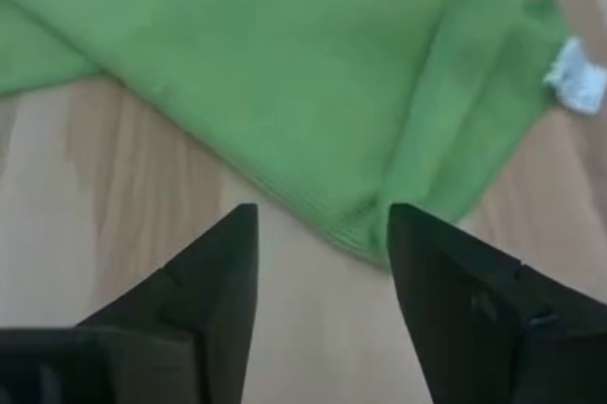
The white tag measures 2.6 centimeters across.
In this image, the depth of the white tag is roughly 20.2 centimeters.
